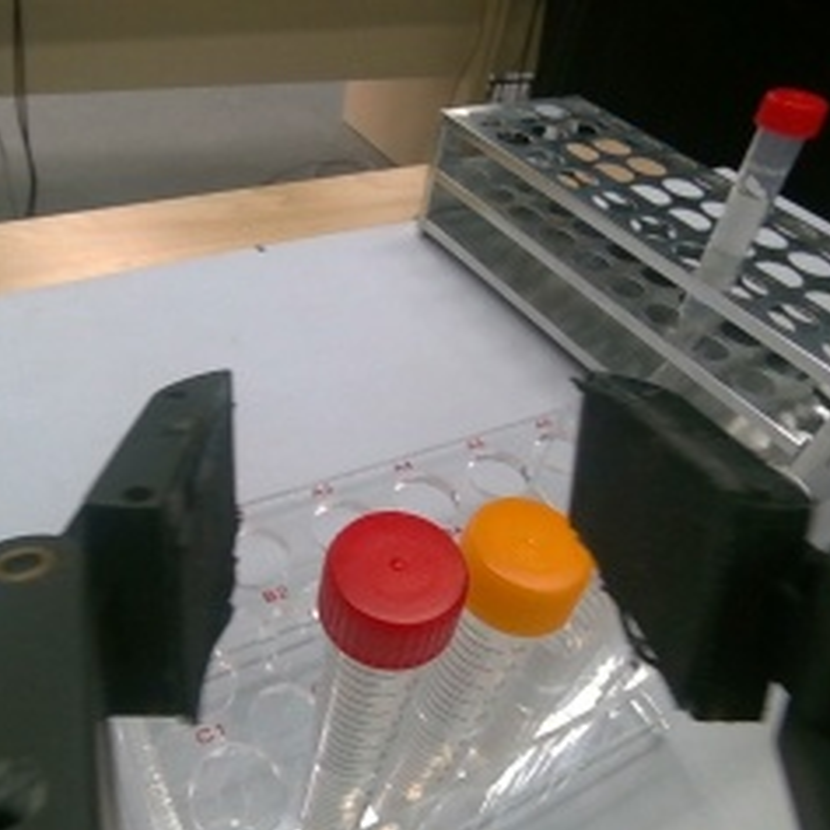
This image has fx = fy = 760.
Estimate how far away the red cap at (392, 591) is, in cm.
10.9
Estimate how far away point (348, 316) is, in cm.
37.4
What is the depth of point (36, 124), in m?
2.107
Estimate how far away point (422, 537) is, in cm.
11.0
